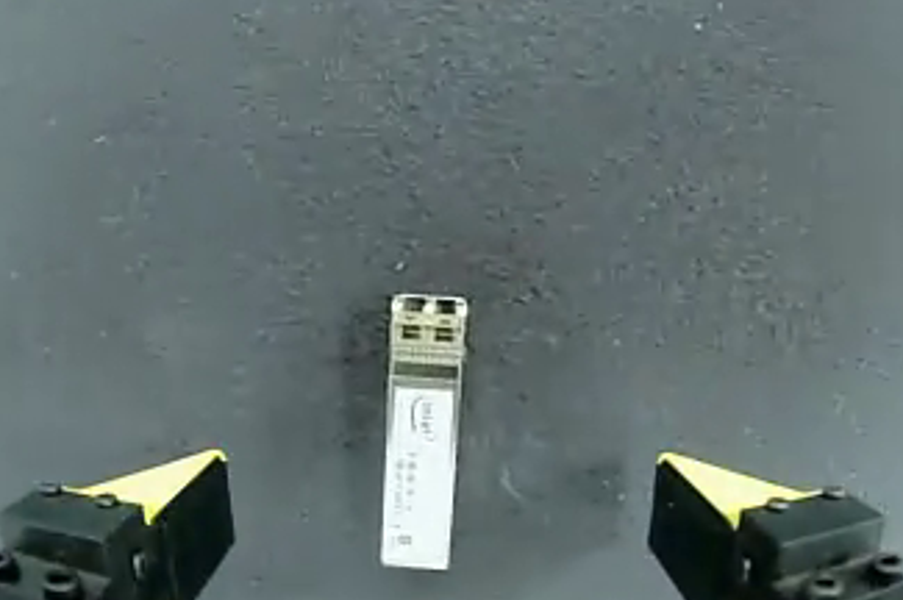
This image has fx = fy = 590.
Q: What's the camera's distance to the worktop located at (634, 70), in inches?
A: 4.6
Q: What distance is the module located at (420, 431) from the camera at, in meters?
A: 0.106
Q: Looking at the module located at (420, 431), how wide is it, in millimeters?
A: 14
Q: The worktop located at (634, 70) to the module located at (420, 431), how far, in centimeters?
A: 8.6
